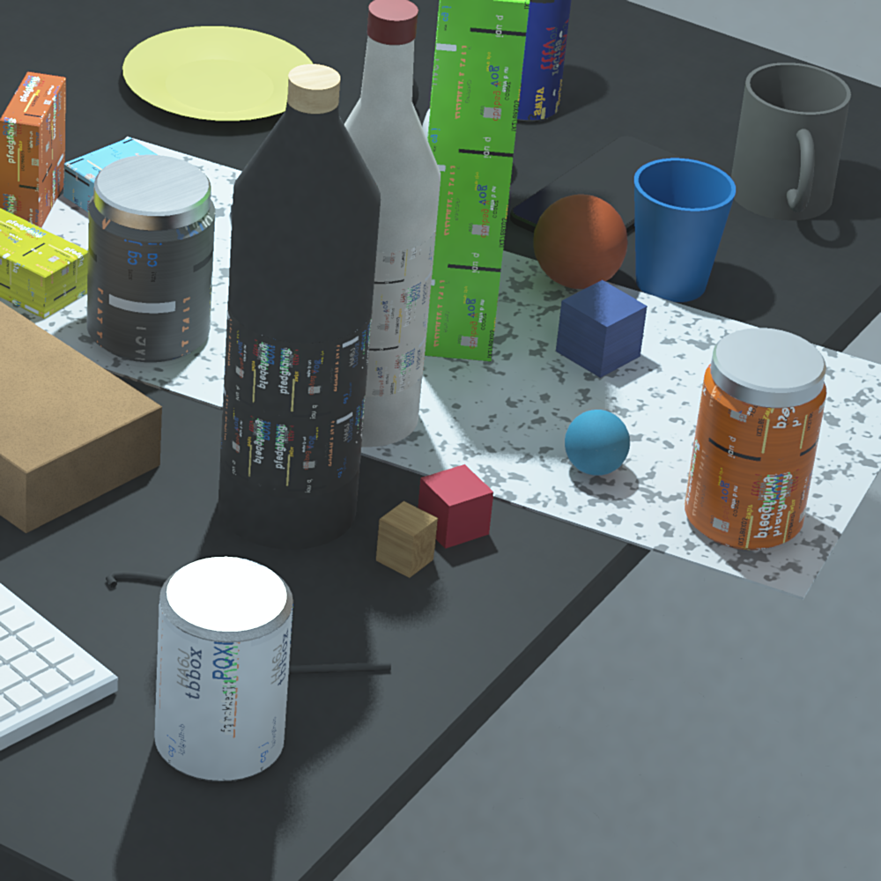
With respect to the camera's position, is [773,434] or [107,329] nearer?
[773,434]

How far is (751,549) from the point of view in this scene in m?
1.996

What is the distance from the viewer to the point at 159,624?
1.747m

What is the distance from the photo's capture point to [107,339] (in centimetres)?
211.1

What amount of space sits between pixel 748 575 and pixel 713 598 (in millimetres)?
1205

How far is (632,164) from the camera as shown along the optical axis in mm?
2376

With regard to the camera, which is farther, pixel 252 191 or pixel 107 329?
pixel 107 329

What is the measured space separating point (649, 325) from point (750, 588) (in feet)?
3.382

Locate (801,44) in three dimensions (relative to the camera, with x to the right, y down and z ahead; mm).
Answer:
(479, -526, 4176)

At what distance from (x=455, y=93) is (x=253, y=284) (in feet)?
0.805

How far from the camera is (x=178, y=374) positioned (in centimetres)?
210.9

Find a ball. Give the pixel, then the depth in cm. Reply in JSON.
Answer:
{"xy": [597, 442], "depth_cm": 202.4}

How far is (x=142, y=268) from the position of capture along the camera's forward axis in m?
2.068

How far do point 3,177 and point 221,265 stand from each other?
0.541 ft

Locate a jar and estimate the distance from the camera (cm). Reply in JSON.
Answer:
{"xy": [150, 258], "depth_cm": 206.4}

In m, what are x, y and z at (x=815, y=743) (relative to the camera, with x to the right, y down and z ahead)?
(0.358, 0.289, 3.005)

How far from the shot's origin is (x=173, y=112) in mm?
2370

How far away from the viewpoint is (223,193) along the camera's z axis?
2.306 m
